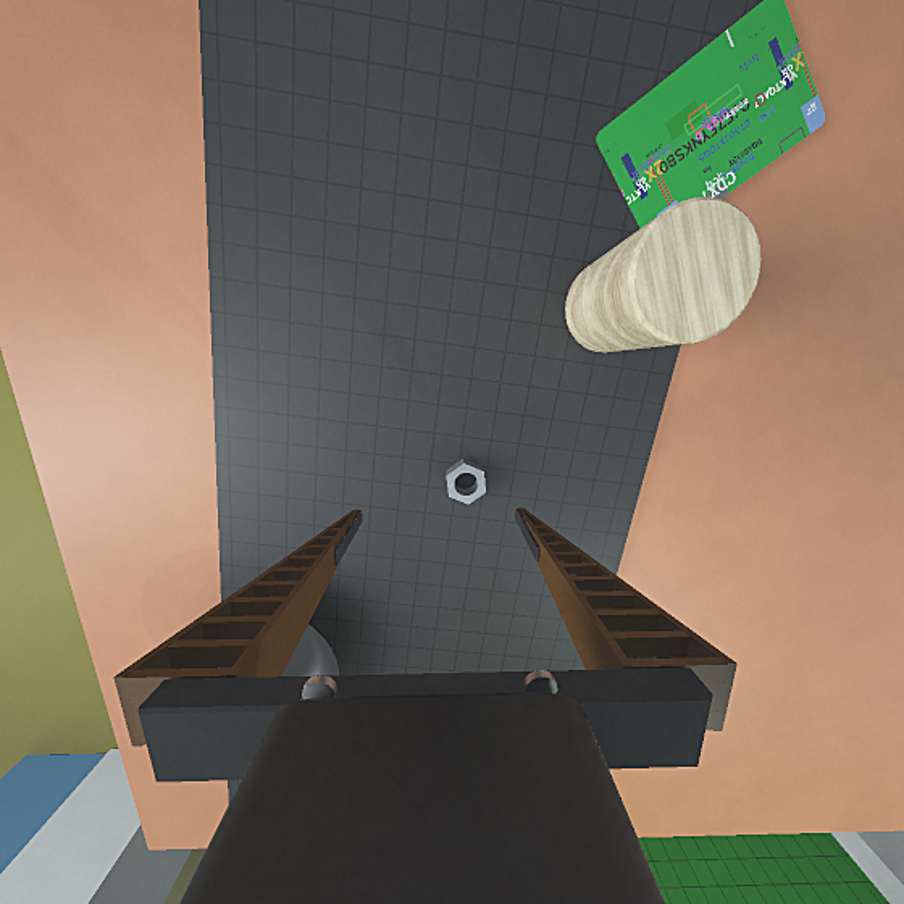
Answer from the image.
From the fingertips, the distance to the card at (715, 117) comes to 20.7 centimetres.
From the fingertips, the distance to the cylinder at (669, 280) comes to 11.5 centimetres.
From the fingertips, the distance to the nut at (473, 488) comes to 4.0 centimetres.
